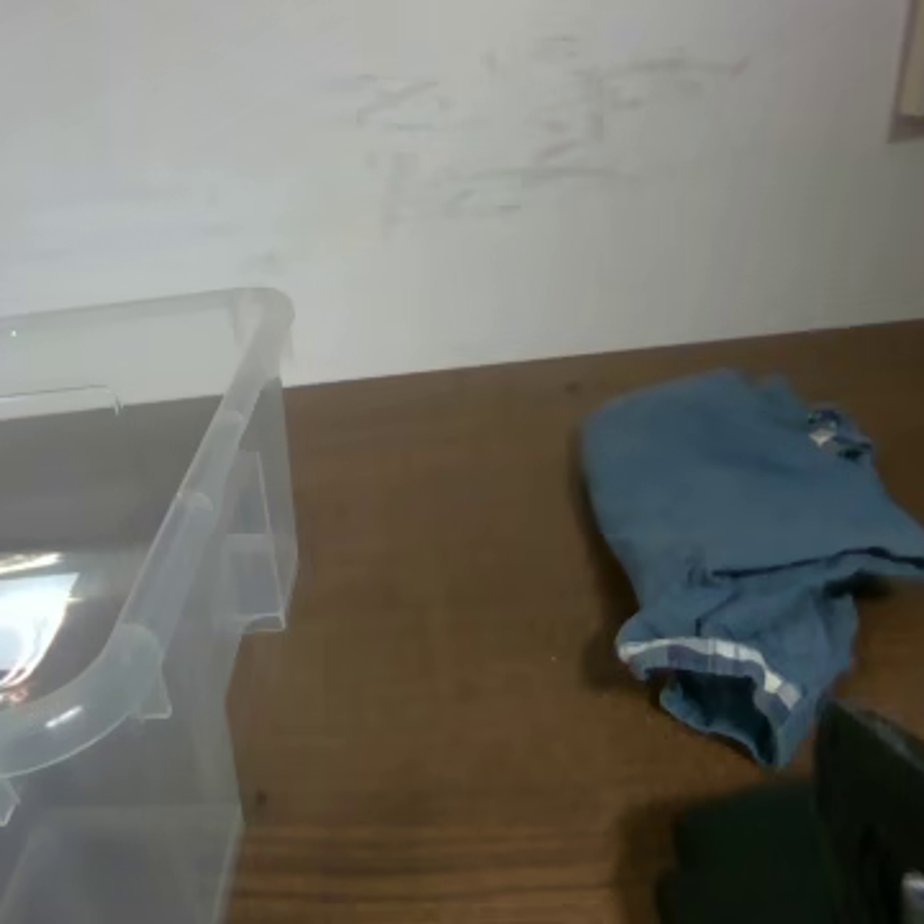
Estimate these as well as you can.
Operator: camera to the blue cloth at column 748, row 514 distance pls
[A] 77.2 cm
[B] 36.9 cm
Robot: B
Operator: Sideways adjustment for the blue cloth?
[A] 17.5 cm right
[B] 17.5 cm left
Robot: A
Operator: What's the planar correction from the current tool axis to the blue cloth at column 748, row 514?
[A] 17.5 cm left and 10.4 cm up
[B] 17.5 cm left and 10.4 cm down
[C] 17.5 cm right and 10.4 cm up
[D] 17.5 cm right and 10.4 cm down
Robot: D
